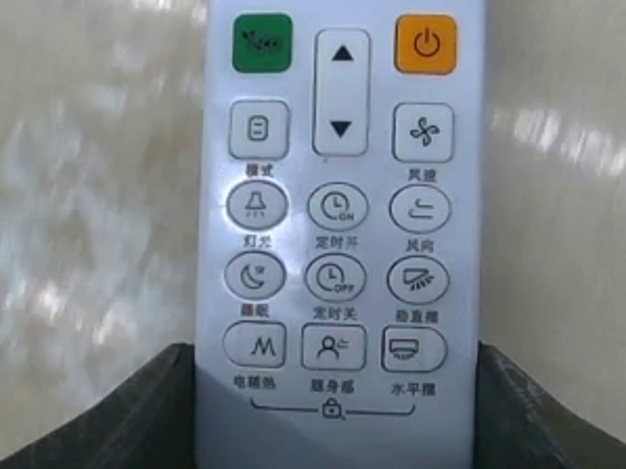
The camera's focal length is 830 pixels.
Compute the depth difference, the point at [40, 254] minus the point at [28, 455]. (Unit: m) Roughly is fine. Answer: ~0.08 metres
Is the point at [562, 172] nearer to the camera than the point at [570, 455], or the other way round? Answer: the point at [570, 455]
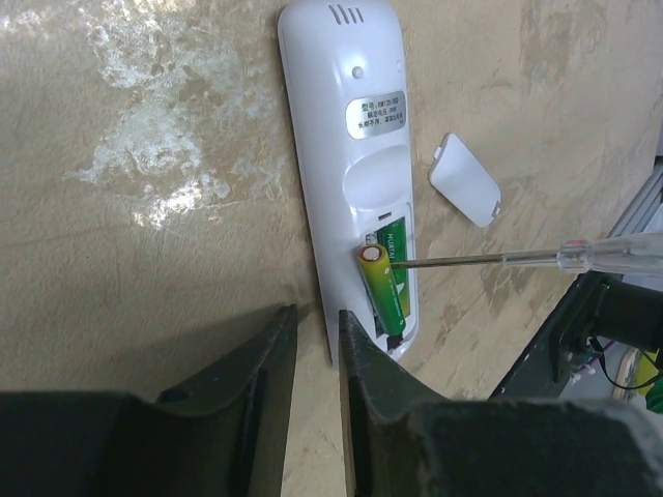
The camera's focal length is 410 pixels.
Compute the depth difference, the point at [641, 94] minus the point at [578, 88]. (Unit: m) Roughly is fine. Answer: ~0.12 metres
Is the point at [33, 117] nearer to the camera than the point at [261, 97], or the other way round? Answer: the point at [33, 117]
